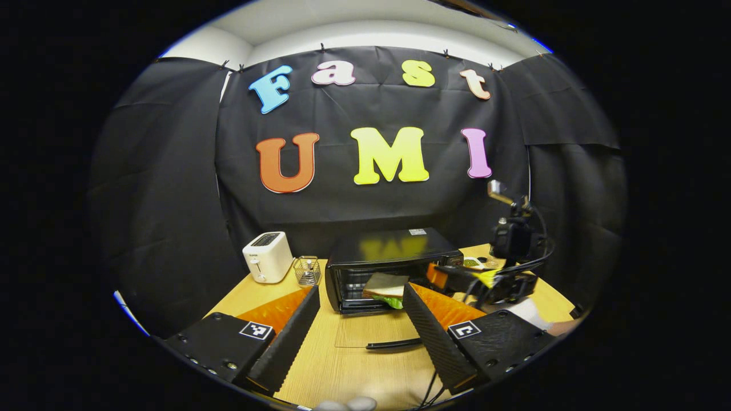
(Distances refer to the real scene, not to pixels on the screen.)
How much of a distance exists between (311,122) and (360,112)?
0.226m

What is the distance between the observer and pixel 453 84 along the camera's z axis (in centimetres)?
65.0

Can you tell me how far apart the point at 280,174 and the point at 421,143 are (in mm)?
657

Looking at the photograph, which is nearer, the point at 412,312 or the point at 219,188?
the point at 412,312

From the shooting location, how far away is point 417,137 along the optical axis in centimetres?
73.9

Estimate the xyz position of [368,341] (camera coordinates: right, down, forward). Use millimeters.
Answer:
(11, 348, 321)

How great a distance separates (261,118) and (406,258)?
925 millimetres

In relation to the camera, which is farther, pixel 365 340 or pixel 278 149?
pixel 278 149

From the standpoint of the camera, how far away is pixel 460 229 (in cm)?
80.8

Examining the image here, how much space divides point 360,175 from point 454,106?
631mm

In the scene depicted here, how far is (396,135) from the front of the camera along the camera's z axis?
0.747 meters

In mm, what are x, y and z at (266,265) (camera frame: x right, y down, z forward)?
(-323, 209, 525)

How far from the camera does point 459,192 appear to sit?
2.497 ft

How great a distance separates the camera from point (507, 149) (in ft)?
2.389

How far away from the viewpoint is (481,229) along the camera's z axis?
2.677ft

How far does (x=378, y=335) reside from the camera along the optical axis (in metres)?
0.337

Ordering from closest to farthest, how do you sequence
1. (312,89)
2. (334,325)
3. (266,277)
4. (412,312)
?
(412,312)
(334,325)
(266,277)
(312,89)

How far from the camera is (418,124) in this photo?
0.743 meters

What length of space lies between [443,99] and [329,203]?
32.26 inches

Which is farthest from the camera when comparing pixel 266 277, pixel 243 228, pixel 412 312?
pixel 243 228

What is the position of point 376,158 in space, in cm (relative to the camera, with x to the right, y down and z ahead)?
(5.5, -25.0, 75.2)

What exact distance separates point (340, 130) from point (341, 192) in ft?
1.042

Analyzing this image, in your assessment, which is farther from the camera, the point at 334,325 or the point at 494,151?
the point at 494,151
